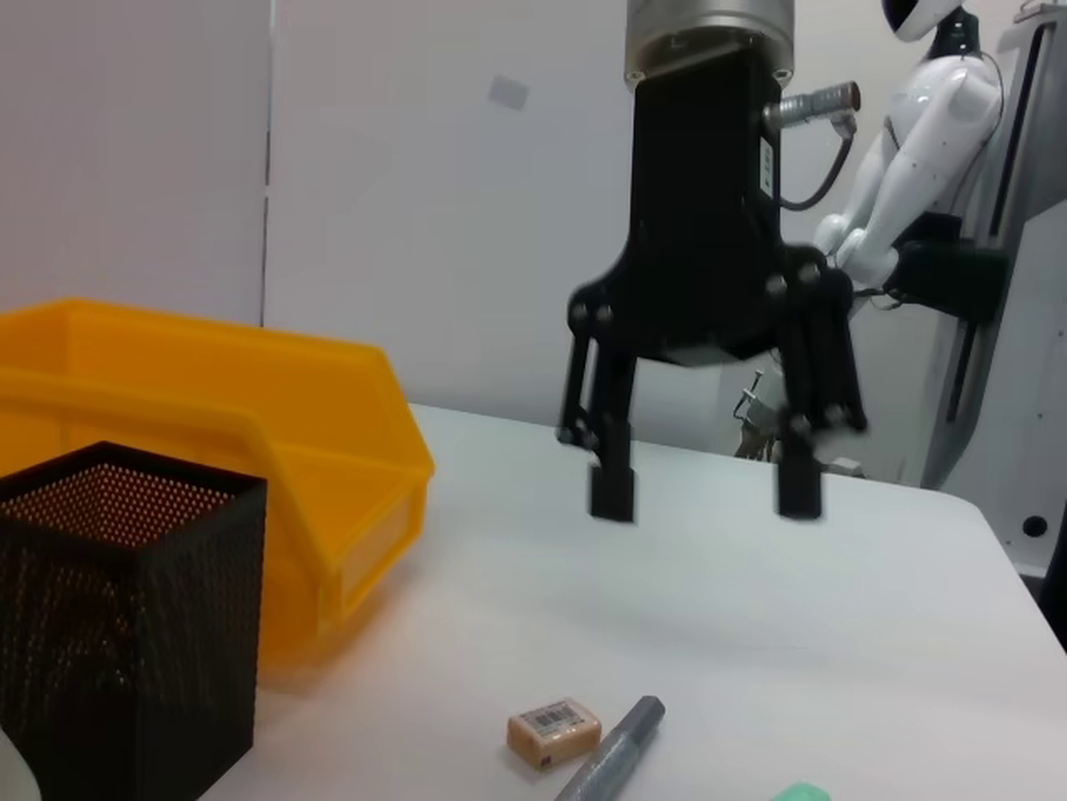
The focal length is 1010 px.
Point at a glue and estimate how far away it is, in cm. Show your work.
Position in the image: (609, 755)
Edge pixels: (600, 744), (633, 770)
Size in the image = √((633 − 600)² + (770 − 744)²) = 42 px
Actual size ≈ 1.6 cm
Distance = focal length × actual size ÷ size in the image = 1010 × 1.6 ÷ 42 = 38.5 cm
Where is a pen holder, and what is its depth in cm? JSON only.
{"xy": [125, 616], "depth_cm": 30.4}
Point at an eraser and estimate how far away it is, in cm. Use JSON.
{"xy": [554, 730], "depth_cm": 40.0}
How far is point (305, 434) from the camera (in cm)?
53.8
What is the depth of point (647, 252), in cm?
36.9
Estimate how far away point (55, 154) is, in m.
0.599
